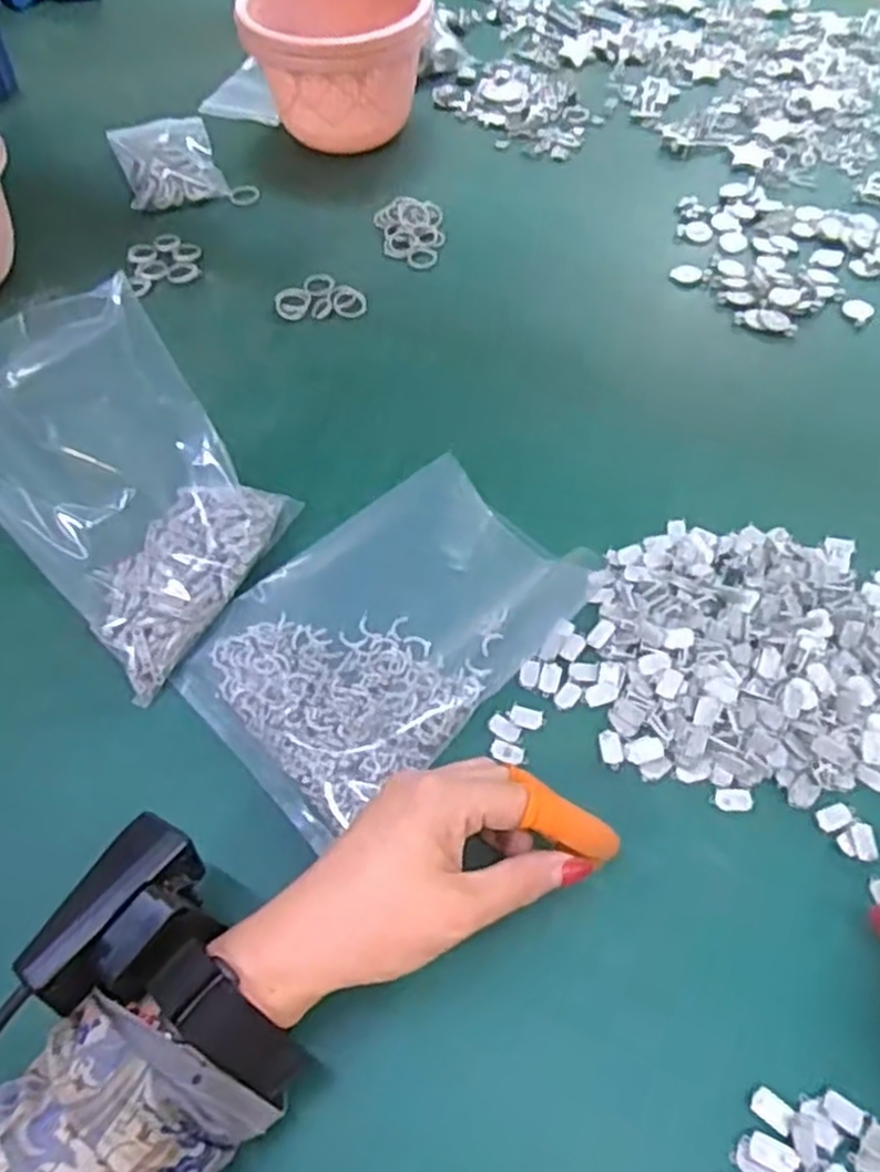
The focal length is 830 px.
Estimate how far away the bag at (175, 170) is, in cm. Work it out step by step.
Endpoints: (120, 170), (212, 149)
Actual span ≈ 7.6 cm
Span in pixels = sqrt((212 - 120)^2 + (170 - 149)^2) = 94 px
Distance = focal length * actual span / span in pixels = 830 * 7.6 / 94 = 67.1 cm
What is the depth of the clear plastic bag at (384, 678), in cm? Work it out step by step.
Endpoints: (285, 817), (587, 560)
Actual span ≈ 20.5 cm
Span in pixels = sqrt((587 - 285)^2 + (817 - 560)^2) = 397 px
Distance = focal length * actual span / span in pixels = 830 * 20.5 / 397 = 42.9 cm
